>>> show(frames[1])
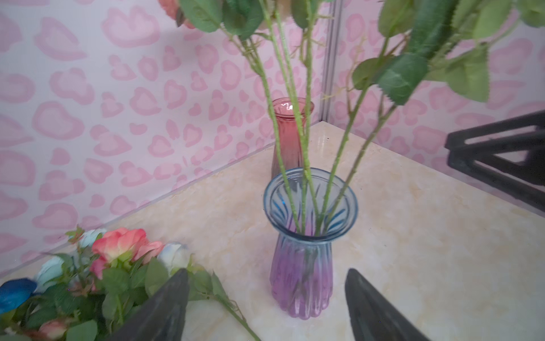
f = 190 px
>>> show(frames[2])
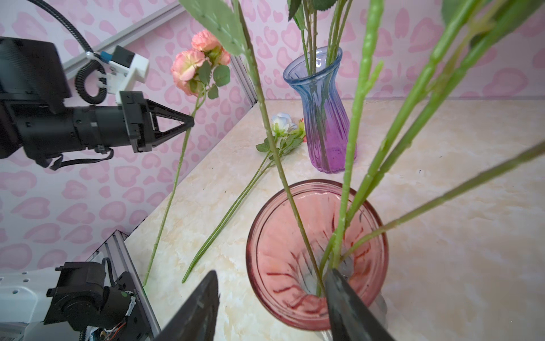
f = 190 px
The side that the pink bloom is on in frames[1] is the left.
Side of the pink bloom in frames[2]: left.
